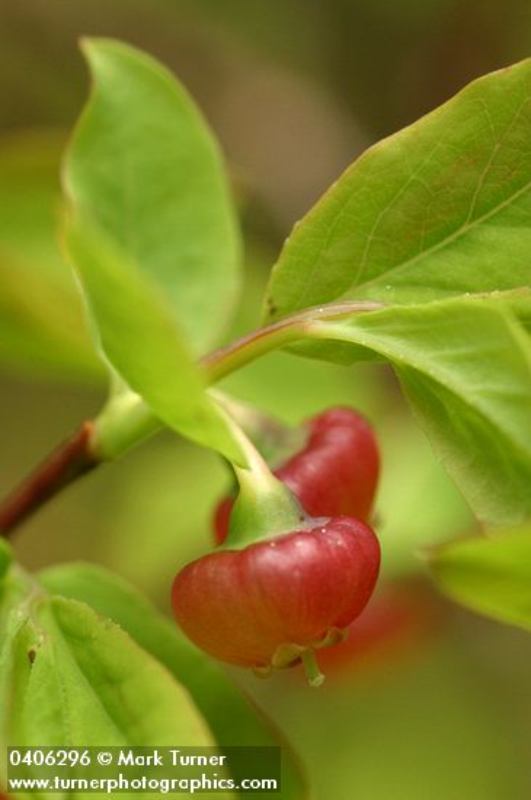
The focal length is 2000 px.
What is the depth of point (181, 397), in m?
0.05
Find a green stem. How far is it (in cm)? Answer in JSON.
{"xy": [259, 499], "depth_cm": 5.4}
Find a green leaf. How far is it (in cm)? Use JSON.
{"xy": [156, 185], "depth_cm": 7.2}
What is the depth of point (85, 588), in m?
0.07
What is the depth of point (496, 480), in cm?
5.1
